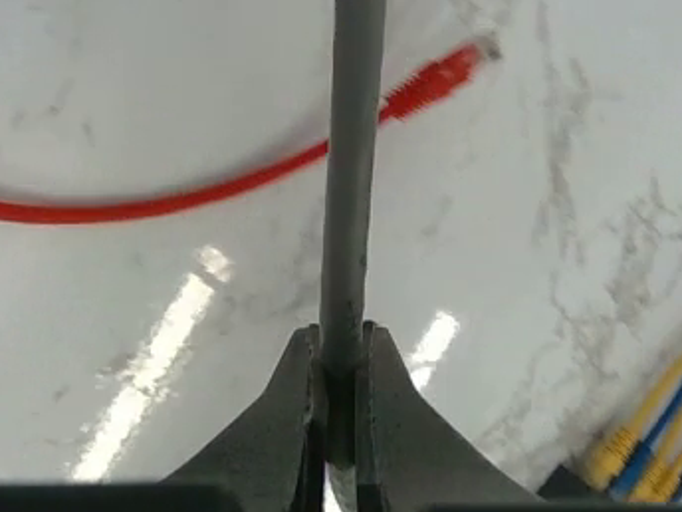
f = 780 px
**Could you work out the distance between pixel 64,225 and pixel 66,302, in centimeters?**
I get 2.8cm.

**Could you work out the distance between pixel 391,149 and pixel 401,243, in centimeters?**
I get 3.8cm.

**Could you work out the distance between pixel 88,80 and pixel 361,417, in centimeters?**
I get 18.5cm.

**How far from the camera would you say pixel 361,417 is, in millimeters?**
It's roughly 103mm from the lens.

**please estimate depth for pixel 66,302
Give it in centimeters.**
The camera is 26.7cm from pixel 66,302.

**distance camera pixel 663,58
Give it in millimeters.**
338mm.

